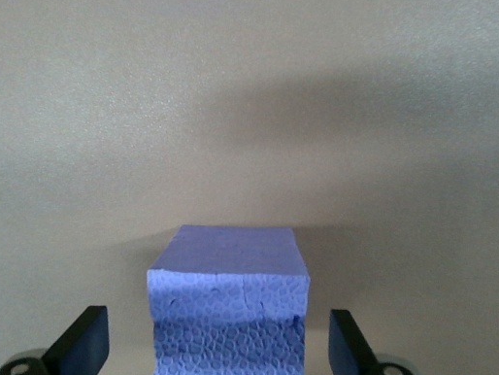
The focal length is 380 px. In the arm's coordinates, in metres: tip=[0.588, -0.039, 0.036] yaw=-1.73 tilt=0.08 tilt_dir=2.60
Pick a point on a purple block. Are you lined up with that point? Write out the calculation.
Purple block: at (227, 288)
Spot straight below the gripper: (219, 328)
Gap right in the image ≈ 0.005 m
Gap up in the image ≈ 0.027 m
Image right, in the arm's axes = (cos(yaw), sin(yaw)) = (cos(-1.73), sin(-1.73)) = (-0.159, -0.987)
Image up, in the arm's axes = (-sin(yaw), cos(yaw)) = (0.987, -0.159)
Move = gap right × image right + gap up × image up = 0.005 × (-0.159, -0.987) + 0.027 × (0.987, -0.159) = (0.026, -0.009) m
New position = tip + move = (0.588, -0.039) + (0.026, -0.009) = (0.614, -0.048) m
Distance to move = √(0.026² + (-0.009)²) = 0.028 m
Lined up (within 0.02 m)? 0.028 ≥ 0.02, so no
